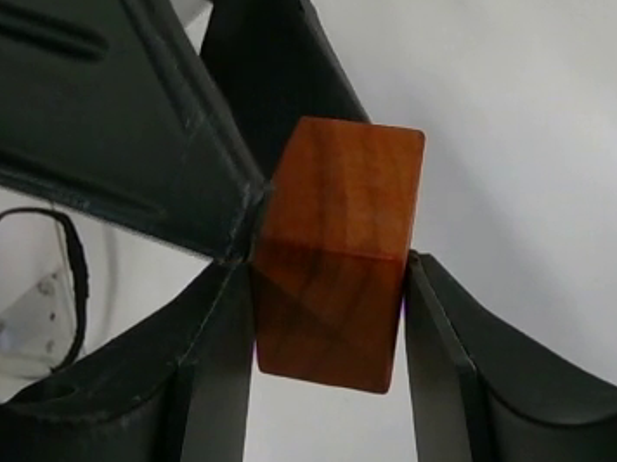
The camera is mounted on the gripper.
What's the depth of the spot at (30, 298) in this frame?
around 0.596 meters
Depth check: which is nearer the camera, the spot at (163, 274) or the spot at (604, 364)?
the spot at (604, 364)
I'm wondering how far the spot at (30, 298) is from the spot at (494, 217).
around 0.402 meters
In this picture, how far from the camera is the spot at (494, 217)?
around 0.404 meters
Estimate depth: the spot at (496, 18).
around 0.444 meters
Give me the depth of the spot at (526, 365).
around 0.084 meters
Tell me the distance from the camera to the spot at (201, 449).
around 0.087 meters
